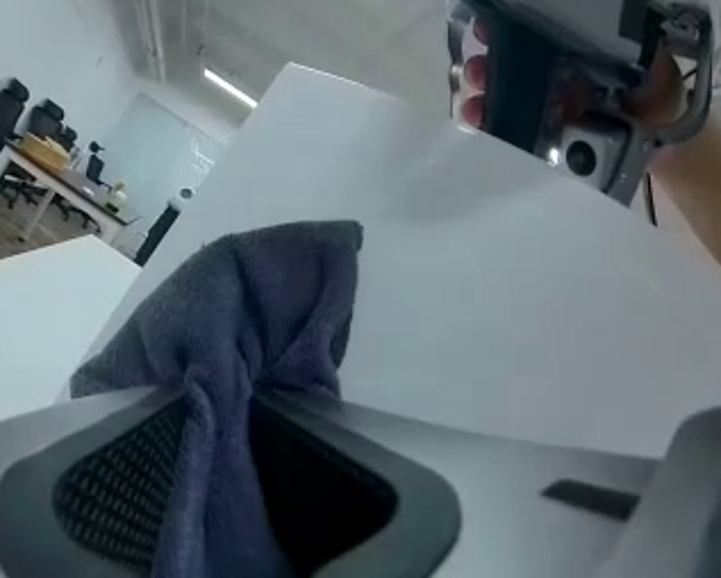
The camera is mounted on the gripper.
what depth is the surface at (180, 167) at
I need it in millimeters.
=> About 4535 mm
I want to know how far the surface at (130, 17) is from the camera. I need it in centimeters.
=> About 273.4 cm
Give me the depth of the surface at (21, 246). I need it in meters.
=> About 1.672 m
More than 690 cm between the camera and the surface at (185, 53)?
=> No
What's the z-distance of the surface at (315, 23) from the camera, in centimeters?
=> About 329.3 cm
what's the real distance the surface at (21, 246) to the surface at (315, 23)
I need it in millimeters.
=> About 3858 mm
